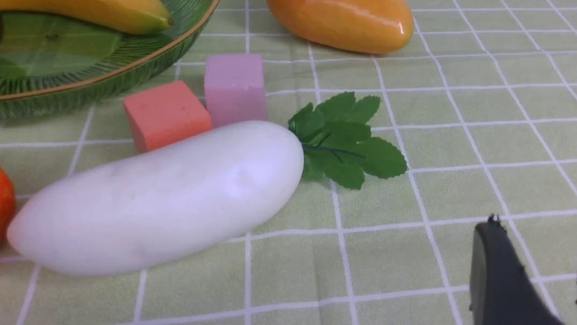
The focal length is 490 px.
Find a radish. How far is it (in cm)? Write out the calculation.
Position in the image: (161, 198)
Opposite edges: (142, 153), (176, 259)
Size in pixels = sqrt((176 - 142)^2 + (259 - 153)^2) = 111 px
Actual size ≈ 4.9 cm
Depth = focal length * actual size / size in pixels = 490 * 4.9 / 111 = 21.6 cm
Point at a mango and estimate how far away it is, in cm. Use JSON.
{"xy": [339, 4], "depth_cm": 35.4}
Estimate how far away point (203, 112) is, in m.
0.268
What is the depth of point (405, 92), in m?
0.353
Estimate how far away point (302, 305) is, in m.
0.227
